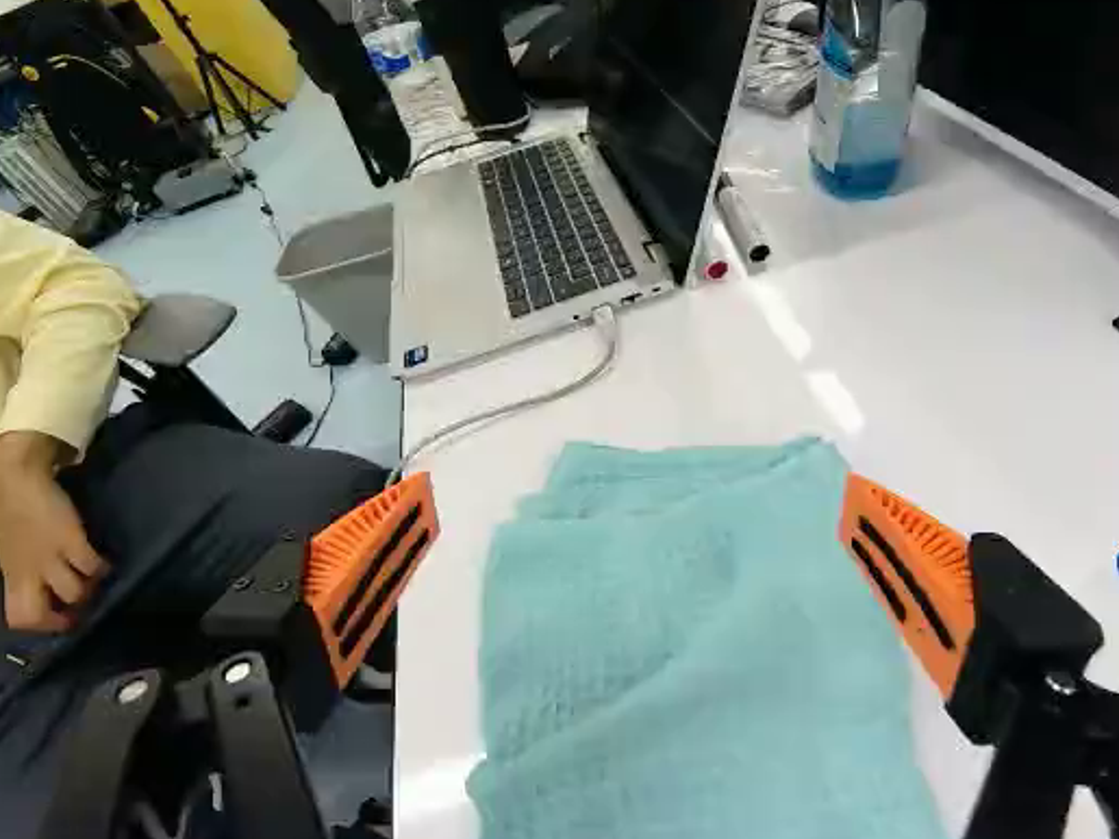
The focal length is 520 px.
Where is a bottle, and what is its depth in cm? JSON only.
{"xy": [876, 7], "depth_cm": 35.6}
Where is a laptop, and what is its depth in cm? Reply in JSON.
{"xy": [561, 224], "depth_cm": 46.5}
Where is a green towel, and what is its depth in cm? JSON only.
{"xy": [692, 666], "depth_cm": 20.7}
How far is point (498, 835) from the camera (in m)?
0.190
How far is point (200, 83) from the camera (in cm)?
304.7
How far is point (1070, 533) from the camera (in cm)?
24.1
